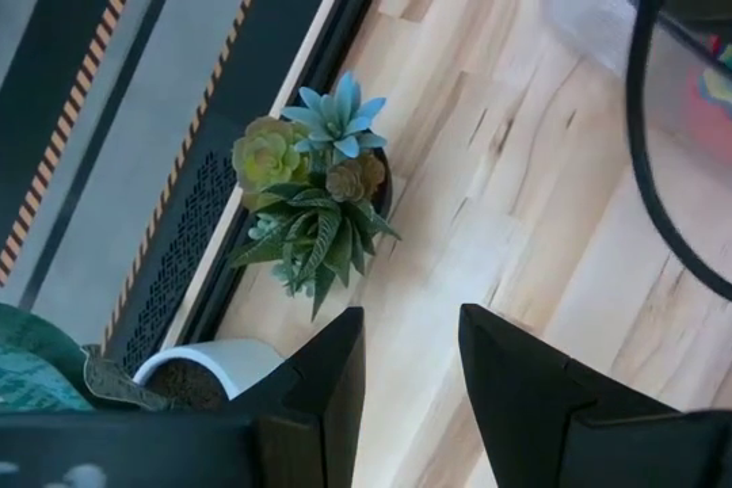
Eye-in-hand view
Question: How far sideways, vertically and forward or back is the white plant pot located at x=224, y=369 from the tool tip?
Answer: 10.6cm left, 11.6cm down, 14.5cm forward

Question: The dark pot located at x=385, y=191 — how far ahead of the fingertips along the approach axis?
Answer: 17.2cm

